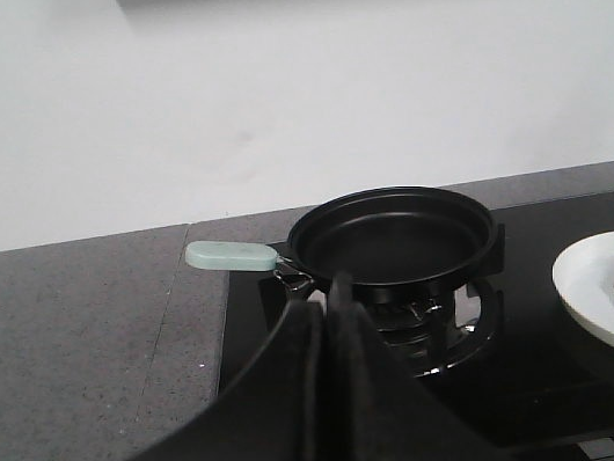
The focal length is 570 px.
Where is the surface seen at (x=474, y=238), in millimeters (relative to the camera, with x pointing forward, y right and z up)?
(456, 136, -6)

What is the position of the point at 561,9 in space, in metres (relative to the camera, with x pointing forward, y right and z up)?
(0.650, 0.298, 0.258)

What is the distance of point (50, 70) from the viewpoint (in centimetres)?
64.0

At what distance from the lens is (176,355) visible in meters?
0.495

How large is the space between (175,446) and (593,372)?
41.1 cm

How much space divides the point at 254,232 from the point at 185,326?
18.9 cm

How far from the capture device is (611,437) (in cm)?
35.3

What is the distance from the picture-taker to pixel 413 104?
0.690 metres

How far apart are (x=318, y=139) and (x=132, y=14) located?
0.249 meters

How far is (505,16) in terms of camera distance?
2.129 feet

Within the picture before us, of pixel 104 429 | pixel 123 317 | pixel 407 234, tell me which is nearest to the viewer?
pixel 104 429

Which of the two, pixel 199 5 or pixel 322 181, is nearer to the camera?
pixel 199 5

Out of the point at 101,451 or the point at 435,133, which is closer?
the point at 101,451

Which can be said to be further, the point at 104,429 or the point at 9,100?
the point at 9,100

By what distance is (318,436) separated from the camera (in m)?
0.085

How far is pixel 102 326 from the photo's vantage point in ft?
1.806

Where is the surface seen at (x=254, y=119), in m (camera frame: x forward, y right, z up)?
(0.685, -0.063, 0.134)

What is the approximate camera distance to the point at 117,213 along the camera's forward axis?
725mm

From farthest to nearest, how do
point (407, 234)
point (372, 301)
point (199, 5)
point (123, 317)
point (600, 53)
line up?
point (600, 53)
point (199, 5)
point (123, 317)
point (407, 234)
point (372, 301)

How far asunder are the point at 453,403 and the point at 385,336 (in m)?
0.074

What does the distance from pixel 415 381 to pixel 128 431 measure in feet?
1.262

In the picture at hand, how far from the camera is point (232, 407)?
75mm

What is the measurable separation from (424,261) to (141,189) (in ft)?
1.306
